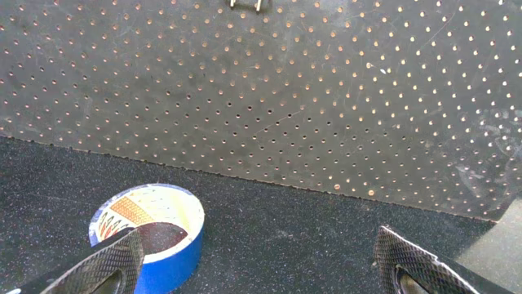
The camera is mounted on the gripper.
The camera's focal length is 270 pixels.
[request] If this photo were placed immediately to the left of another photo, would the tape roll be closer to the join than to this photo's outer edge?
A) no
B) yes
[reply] A) no
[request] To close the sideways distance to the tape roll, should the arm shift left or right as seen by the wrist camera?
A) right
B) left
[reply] B) left
